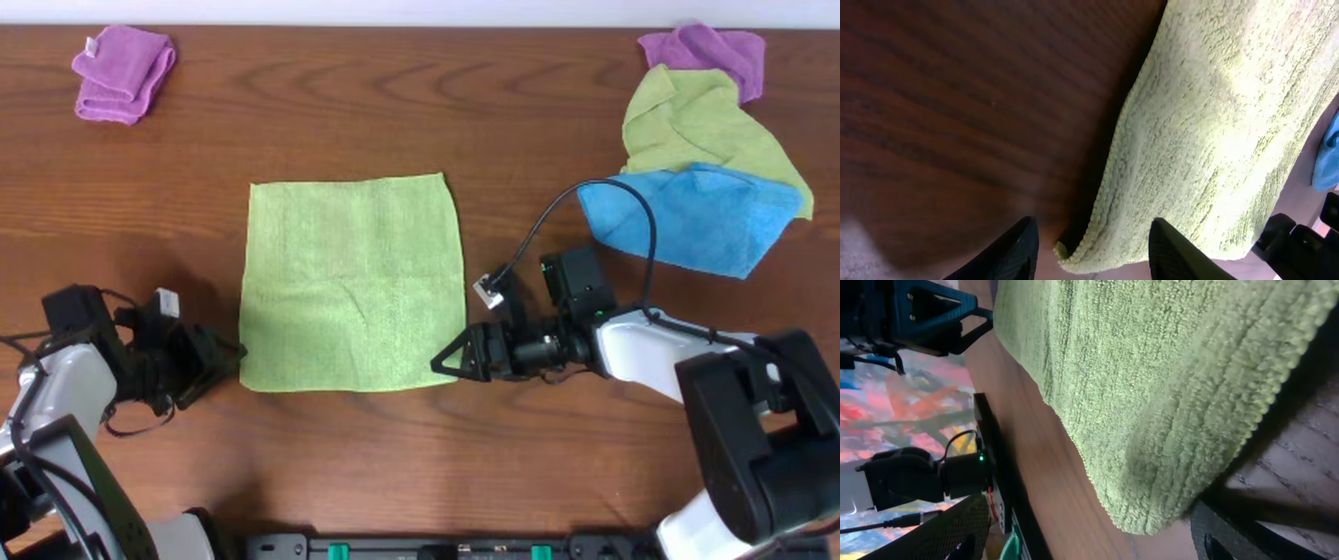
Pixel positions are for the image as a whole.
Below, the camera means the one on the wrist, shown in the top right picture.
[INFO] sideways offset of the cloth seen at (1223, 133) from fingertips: right 89 mm
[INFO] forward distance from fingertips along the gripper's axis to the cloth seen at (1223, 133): 84 mm
